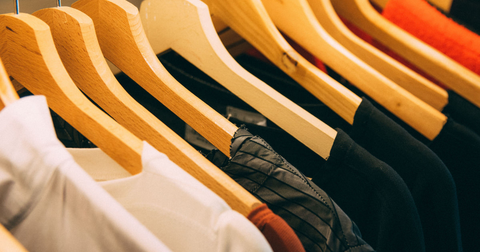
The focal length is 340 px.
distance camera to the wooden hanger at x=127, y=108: 0.15 m.
